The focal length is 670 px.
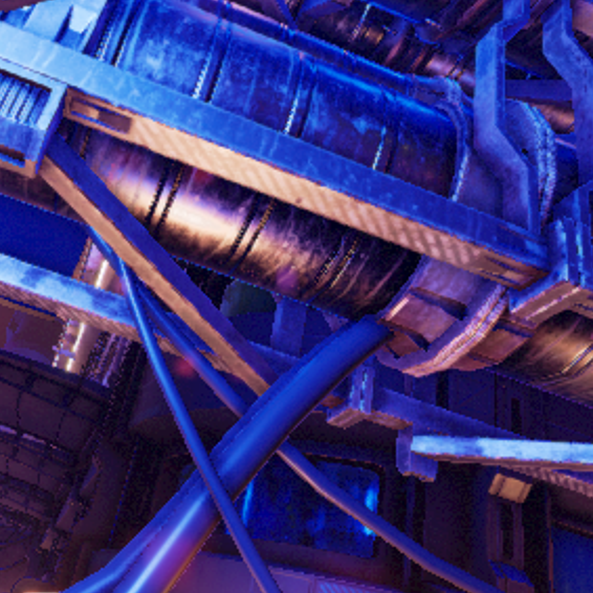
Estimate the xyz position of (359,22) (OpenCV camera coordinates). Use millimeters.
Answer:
(527, -2500, 6206)

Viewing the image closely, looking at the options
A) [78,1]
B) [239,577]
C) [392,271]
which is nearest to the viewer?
[78,1]

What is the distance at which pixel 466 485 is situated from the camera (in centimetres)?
780

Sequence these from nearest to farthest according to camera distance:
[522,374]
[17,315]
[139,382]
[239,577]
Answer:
[522,374]
[239,577]
[139,382]
[17,315]

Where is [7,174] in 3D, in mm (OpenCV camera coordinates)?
(-1519, -637, 3303)

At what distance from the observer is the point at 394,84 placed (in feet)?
16.3

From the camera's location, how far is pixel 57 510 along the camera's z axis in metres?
17.7

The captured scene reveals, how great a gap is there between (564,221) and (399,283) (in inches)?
34.1

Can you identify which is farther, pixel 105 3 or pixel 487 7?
pixel 487 7

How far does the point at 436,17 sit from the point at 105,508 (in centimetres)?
755

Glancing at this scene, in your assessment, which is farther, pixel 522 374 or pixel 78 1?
pixel 522 374

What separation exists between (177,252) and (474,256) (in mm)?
1573

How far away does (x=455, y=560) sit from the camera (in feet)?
24.1

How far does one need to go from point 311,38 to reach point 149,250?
2.46 m

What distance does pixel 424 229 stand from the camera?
303 cm

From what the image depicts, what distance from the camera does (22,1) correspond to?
2.10m

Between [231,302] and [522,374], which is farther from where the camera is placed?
[231,302]

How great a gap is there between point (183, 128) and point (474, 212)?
136cm

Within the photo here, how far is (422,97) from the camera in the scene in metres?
4.96

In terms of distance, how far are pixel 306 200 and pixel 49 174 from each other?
3.66ft

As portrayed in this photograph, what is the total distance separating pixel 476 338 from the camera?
3728 mm

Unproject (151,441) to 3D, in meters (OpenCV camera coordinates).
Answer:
(-2.09, 2.05, 9.35)

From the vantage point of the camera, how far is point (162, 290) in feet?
11.2
